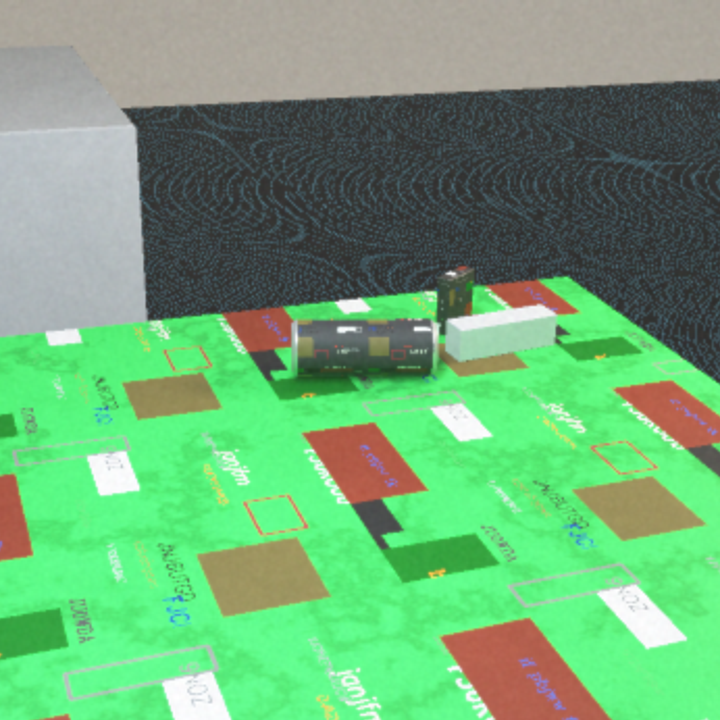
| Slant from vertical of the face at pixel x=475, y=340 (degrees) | 1 deg |
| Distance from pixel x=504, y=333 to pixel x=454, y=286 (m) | 0.074 m |
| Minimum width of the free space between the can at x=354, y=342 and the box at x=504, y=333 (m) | 0.026 m |
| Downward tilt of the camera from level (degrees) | 24 deg |
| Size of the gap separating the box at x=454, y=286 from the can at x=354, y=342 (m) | 0.066 m |
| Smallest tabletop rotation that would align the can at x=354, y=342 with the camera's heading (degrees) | 86 deg |
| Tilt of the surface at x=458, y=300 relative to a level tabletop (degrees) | 90 deg |
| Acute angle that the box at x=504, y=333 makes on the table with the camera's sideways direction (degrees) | 25 deg |
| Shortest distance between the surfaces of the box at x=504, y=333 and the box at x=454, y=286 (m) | 0.031 m |
